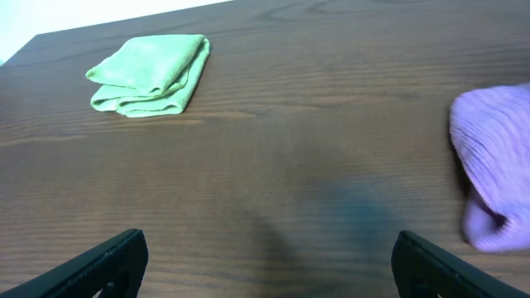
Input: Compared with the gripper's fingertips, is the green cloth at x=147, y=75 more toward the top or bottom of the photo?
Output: The green cloth at x=147, y=75 is closer to the top edge than the gripper's fingertips.
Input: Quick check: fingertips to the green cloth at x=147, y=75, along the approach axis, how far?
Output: Close to 290 millimetres.
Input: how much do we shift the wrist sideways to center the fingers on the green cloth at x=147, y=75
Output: Approximately 158 millimetres to the left.
